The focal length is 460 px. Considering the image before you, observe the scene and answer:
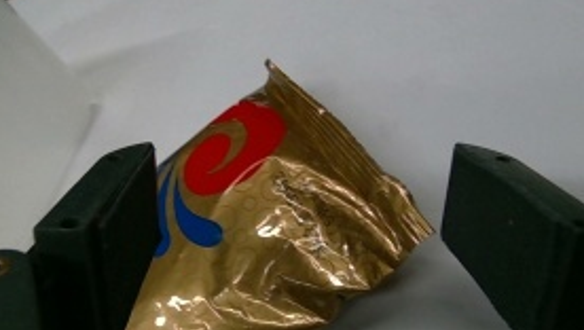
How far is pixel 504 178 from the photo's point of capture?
82mm

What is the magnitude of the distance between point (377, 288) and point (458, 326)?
22 mm

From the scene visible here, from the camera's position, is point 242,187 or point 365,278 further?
point 242,187

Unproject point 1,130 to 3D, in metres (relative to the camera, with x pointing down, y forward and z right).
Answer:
(-0.017, 0.209, -0.138)

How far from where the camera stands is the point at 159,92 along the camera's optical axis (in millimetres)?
245

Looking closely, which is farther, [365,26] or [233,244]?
[365,26]

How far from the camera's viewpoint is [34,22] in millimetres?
458

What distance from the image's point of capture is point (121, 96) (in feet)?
0.863

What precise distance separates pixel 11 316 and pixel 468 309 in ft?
0.330

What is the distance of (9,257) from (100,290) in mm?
14

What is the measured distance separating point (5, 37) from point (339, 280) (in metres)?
0.208

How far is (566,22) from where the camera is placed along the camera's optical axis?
15.1cm

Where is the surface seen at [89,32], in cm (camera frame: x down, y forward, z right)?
(-10.5, 35.1, -16.0)

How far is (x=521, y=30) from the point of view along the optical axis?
157 mm

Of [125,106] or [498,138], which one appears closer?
[498,138]

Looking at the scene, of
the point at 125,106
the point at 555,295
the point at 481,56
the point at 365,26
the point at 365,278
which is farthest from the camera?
the point at 125,106

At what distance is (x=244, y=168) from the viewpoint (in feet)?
0.416

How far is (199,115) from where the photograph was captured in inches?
8.47

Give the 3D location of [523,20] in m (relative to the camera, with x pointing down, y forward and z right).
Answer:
(-0.049, 0.159, 0.078)

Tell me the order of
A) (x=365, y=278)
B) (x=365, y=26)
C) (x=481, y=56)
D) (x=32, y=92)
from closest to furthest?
(x=365, y=278) < (x=481, y=56) < (x=365, y=26) < (x=32, y=92)

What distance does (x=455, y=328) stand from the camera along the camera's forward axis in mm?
115

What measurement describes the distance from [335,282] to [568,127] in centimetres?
8.3

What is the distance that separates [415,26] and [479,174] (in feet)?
0.354
